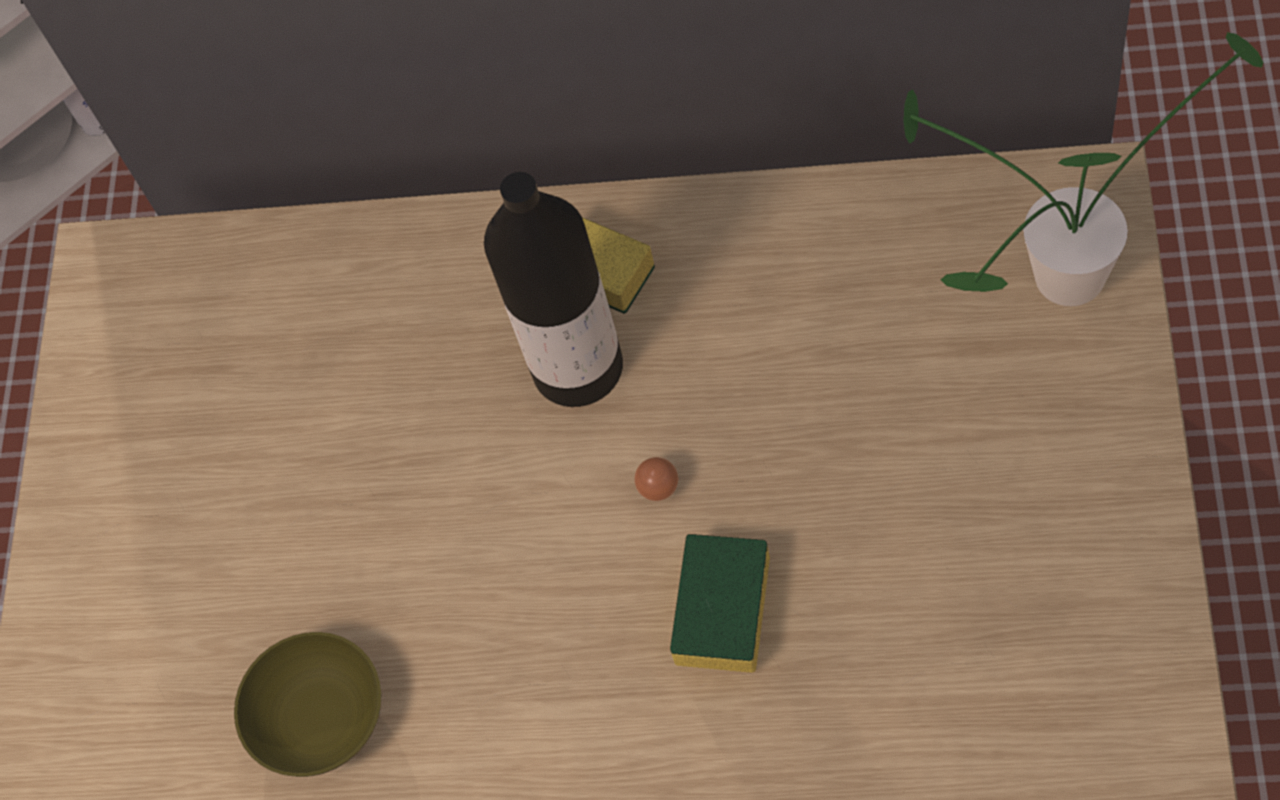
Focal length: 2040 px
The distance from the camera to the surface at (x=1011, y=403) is 1.85 m.
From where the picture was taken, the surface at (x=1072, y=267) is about 1.82 m away.
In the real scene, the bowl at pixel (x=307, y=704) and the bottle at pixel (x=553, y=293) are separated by 0.43 m, point to point.
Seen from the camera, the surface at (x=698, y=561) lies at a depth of 1.78 m.
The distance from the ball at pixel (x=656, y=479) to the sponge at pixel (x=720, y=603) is 0.13 m.
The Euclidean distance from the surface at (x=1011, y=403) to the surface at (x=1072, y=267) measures 0.14 m.
